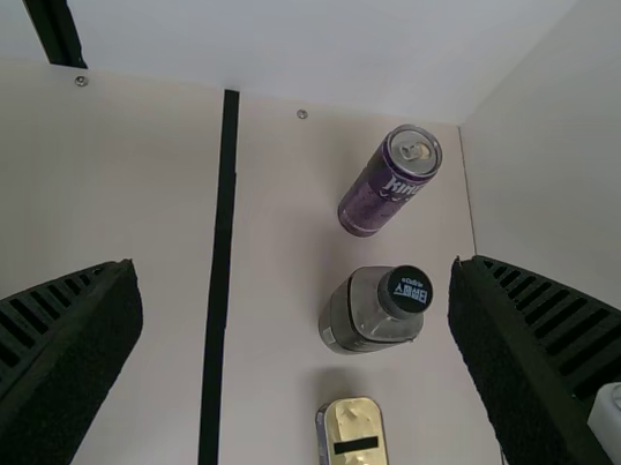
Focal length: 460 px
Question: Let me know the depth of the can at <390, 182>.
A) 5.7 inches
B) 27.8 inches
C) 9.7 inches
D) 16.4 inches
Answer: D

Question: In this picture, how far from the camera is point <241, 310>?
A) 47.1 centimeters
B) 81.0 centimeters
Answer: A

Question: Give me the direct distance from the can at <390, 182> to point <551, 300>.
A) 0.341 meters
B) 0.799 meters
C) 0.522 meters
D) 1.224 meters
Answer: A

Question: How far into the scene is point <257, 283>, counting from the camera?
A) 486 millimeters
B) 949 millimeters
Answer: A

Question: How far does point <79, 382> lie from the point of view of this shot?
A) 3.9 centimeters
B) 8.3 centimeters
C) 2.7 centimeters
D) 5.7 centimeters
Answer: B

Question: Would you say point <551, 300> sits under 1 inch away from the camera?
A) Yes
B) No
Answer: B

